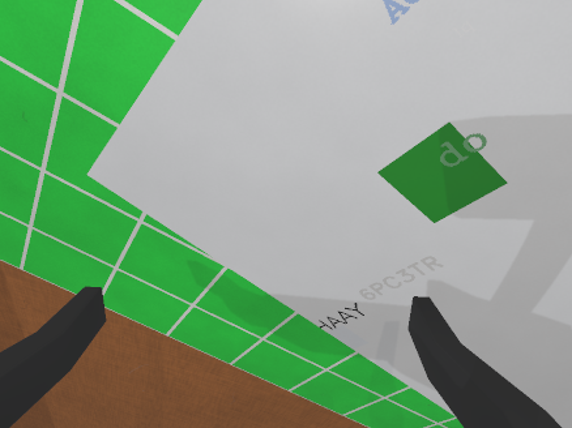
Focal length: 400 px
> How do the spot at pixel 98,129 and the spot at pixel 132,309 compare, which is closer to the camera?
Going with the spot at pixel 98,129.
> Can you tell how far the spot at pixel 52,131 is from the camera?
Looks like 14.5 centimetres.
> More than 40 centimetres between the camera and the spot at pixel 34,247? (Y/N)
N
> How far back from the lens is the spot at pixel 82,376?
Somewhere near 29.9 centimetres.
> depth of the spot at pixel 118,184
The spot at pixel 118,184 sits about 15.6 centimetres away.
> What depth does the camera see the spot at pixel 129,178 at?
15.3 centimetres or so.
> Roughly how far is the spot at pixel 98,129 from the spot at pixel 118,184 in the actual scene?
I get 2.4 centimetres.
